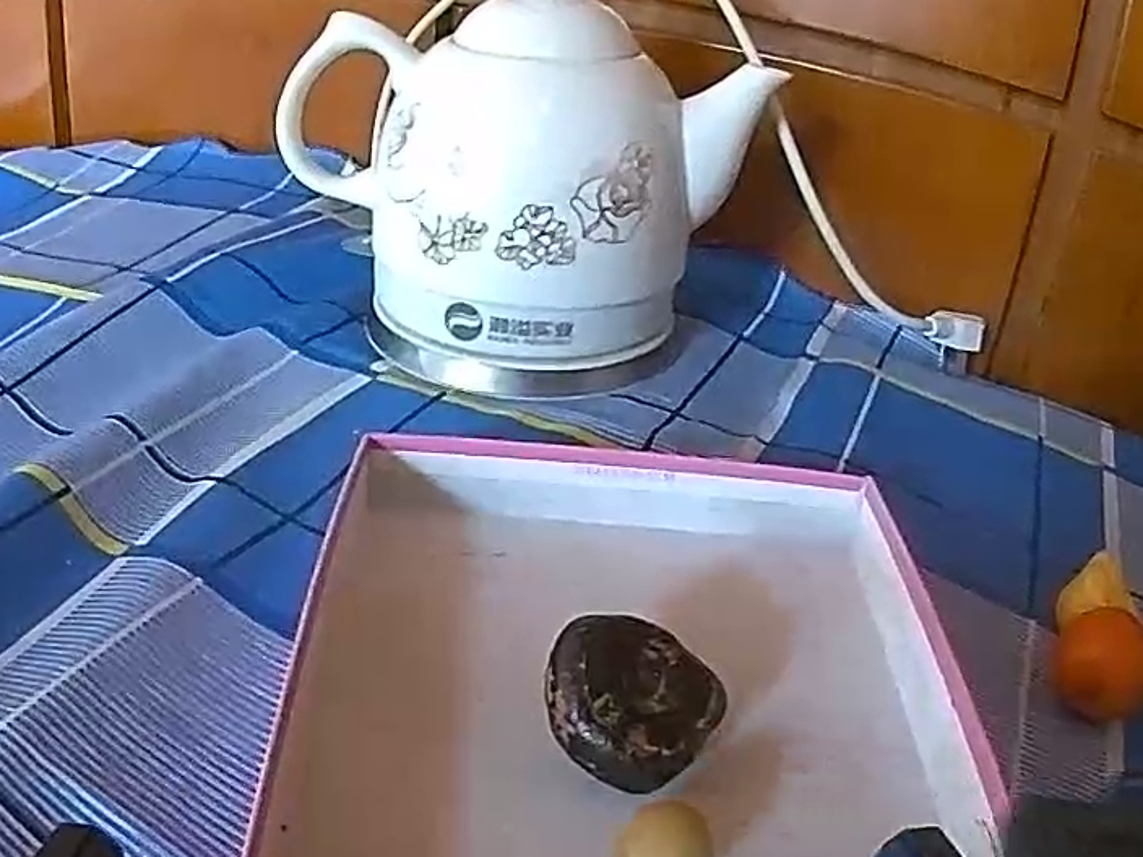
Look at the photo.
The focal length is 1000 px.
**Question:** Turn the image a quarter turn counterclockwise. Which of the dark brown fruit at pixel x=634, y=706 or the white floral kettle would then be further right?
**Answer:** the dark brown fruit

**Question:** Which is nearer to bumping into the top border of the picture: the dark brown fruit at pixel x=634, y=706 or the white floral kettle?
**Answer:** the white floral kettle

**Question:** Which statement about distance from the camera is true: the white floral kettle is nearer or the dark brown fruit at pixel x=634, y=706 is nearer?
**Answer:** the dark brown fruit is nearer

